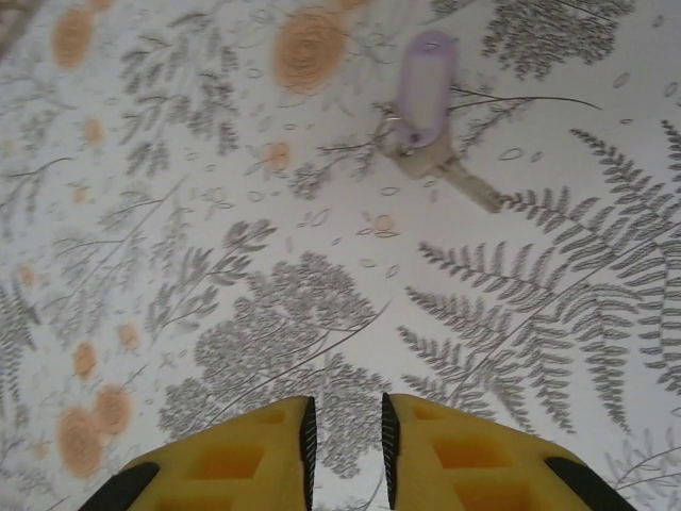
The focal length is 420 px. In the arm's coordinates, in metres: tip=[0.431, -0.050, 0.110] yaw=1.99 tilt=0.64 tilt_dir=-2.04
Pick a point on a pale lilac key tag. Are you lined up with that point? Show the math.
Pale lilac key tag: at (429, 58)
Where the gripper would land, going straight down: (438, 346)
Error right in the picture: about 0.001 m
Error up in the picture: about 0.123 m
Picture right, in the arm's axes = (cos(yaw), sin(yaw)) = (cos(1.99), sin(1.99)) = (-0.407, 0.913)
Picture up, in the arm's axes = (-sin(yaw), cos(yaw)) = (-0.913, -0.407)
Move = error right * picture right + error up * picture up = 0.001 * (-0.407, 0.913) + 0.123 * (-0.913, -0.407) = (-0.113, -0.049) m
New position = tip + move = (0.431, -0.050) + (-0.113, -0.049) = (0.318, -0.099) m
Distance to move = sqrt((-0.113)^2 + (-0.049)^2) = 0.123 m
Lined up (within 0.02 m)? 0.123 >= 0.02, so no
